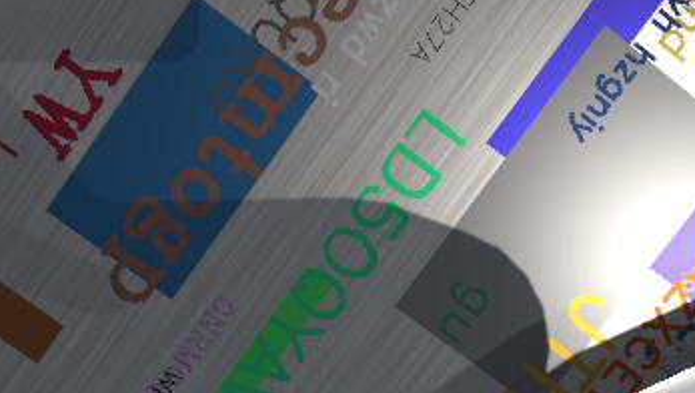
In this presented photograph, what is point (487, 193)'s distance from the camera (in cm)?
17.4

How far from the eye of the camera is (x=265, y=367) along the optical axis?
178mm

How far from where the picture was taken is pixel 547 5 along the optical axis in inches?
6.74

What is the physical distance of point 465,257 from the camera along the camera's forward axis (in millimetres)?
175

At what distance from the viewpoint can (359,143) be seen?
175 mm
